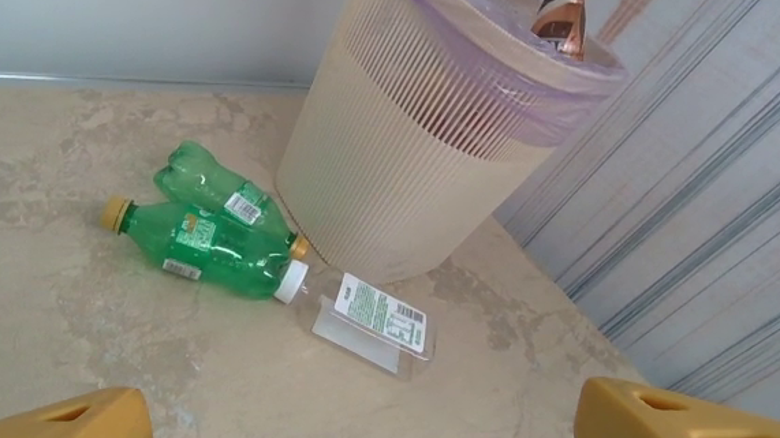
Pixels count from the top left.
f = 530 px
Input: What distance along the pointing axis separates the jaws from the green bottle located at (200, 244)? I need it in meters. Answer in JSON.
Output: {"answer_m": 0.314}
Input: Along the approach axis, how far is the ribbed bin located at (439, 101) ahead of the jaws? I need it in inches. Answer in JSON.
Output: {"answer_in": 14.4}
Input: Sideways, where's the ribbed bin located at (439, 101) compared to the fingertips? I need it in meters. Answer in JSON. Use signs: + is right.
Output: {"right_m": 0.067}
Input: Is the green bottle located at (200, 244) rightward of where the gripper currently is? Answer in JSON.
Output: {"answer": false}
